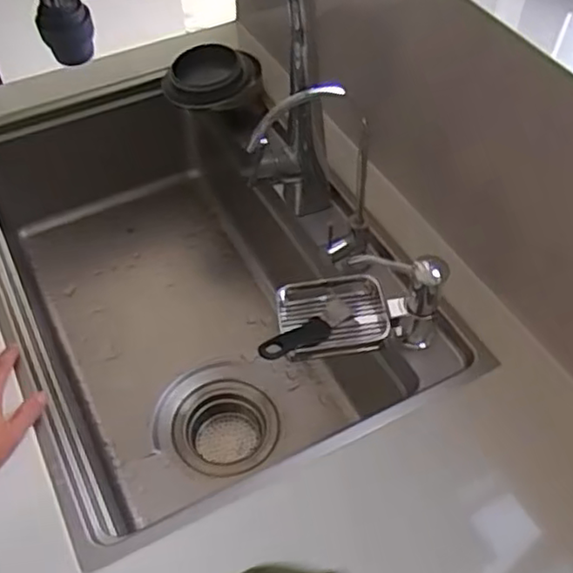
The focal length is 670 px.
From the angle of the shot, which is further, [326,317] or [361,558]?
[326,317]

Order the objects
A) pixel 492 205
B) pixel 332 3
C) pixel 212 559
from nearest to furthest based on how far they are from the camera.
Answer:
pixel 212 559 → pixel 492 205 → pixel 332 3

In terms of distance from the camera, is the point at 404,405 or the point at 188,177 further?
the point at 188,177

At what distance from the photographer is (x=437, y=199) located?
880mm

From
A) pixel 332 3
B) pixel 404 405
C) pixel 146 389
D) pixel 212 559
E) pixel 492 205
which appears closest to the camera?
pixel 212 559

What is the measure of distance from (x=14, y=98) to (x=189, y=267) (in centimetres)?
36.1

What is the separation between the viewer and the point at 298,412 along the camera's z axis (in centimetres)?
93.4

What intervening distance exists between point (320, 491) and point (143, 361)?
419 mm

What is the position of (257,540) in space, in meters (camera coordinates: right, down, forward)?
(-0.026, 0.229, 0.602)

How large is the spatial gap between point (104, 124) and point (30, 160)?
0.126m

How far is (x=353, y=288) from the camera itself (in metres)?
0.771

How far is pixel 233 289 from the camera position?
41.43 inches

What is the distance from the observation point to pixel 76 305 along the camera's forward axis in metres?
1.014

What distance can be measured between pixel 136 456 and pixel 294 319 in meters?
0.298

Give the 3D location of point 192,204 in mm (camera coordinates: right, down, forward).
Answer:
(-158, -138, 1129)

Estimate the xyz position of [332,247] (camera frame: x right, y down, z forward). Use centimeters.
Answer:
(5.3, -4.5, 78.9)

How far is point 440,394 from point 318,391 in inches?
10.42

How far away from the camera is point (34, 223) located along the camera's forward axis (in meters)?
1.081

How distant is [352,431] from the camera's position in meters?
0.673

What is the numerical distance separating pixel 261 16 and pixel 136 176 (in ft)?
1.204

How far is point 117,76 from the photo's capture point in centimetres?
104.2

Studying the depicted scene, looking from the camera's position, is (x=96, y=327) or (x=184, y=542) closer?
(x=184, y=542)

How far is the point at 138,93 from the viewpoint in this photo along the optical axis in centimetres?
105.0
